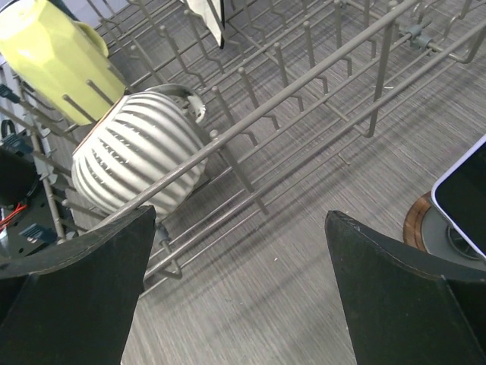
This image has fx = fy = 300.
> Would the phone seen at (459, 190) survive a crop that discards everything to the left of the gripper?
yes
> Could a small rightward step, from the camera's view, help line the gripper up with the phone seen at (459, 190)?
yes
